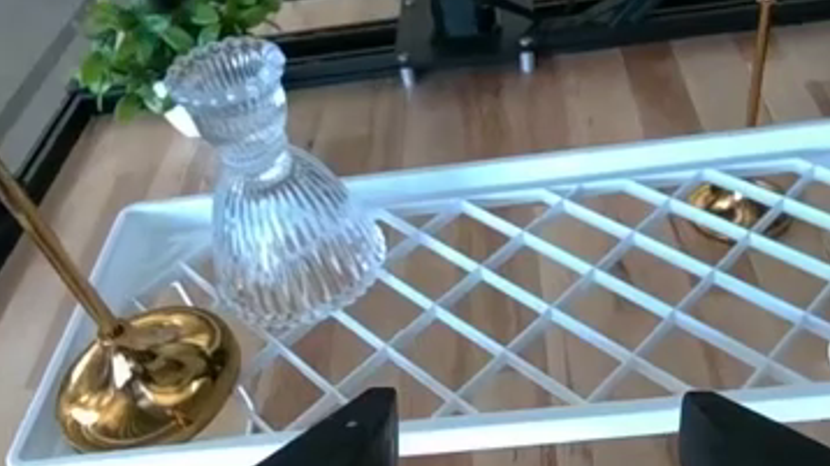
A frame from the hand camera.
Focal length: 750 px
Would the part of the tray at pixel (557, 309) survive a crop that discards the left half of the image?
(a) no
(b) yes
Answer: (b) yes
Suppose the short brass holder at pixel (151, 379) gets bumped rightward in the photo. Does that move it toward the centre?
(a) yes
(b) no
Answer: (a) yes
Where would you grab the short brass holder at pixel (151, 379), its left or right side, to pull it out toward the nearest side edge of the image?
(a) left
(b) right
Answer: (a) left
